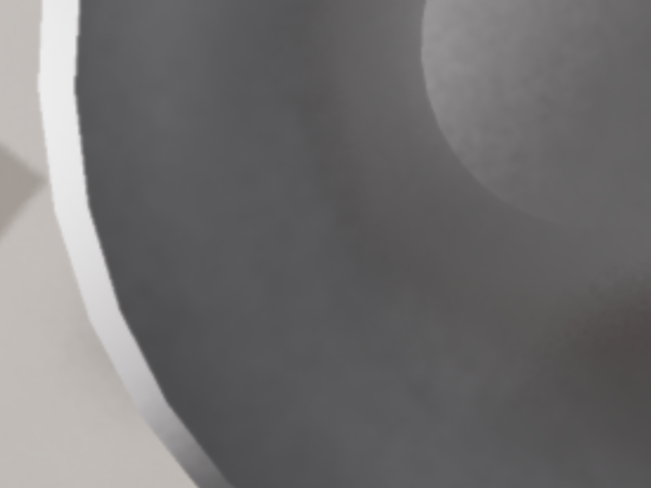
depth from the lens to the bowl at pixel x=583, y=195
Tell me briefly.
Its depth is about 15.9 cm.
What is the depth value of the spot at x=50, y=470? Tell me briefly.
17.4 cm or so.
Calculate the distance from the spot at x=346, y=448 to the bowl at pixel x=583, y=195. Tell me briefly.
The distance is about 4.7 cm.
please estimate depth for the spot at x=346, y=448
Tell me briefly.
Roughly 14.2 cm.
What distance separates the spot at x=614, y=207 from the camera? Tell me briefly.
The depth is 16.0 cm.
